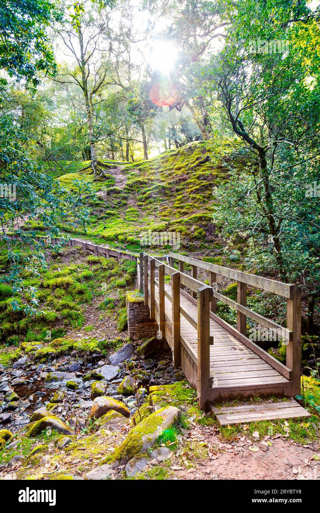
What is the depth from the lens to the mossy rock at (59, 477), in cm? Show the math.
Opposite edges: (49, 477), (73, 478)
True size across the view ≈ 23.6 cm
Apparent size = √((73 - 49)² + (478 - 477)²) = 24 px
Focal length ≈ 260 px
Distance from the camera = focal length · true size / apparent size = 260 · 23.6 / 24 = 255.7 cm
